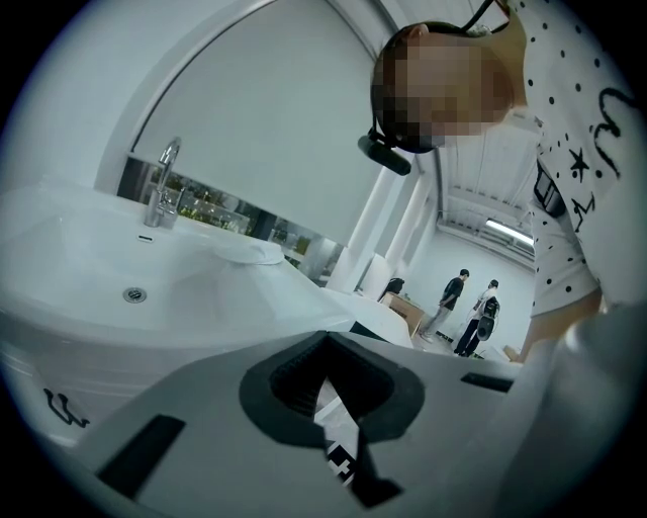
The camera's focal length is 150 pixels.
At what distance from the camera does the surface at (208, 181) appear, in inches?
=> About 20.7 inches
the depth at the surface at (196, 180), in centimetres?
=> About 48.9 centimetres
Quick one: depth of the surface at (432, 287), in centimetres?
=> About 343.4 centimetres
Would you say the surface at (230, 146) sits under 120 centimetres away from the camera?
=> Yes
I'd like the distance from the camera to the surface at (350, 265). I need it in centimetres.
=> About 135.3 centimetres
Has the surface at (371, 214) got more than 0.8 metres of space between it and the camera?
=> Yes
